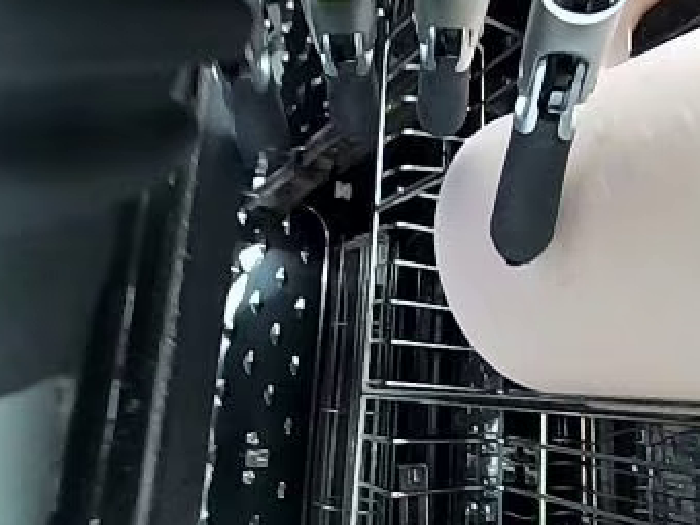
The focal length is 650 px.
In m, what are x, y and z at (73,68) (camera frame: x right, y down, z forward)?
(-0.022, -0.015, 0.052)

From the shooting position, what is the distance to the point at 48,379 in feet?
0.23

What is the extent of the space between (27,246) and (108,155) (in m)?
0.01

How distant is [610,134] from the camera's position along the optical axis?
0.14m

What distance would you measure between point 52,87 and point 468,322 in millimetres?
143

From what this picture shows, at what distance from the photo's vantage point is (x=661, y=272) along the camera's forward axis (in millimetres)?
128

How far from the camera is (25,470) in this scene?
71 mm

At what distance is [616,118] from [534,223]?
0.093ft

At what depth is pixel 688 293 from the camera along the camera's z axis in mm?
124

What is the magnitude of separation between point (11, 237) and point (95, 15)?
0.02m

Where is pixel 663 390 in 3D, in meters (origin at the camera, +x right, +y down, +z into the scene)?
(0.069, 0.028, 0.143)

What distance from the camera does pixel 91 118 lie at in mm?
57

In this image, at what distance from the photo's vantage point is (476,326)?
17.9 centimetres

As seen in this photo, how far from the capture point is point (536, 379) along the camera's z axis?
173mm

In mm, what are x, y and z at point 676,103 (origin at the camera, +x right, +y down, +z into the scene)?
(63, -31, 122)

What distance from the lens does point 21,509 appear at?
0.07m
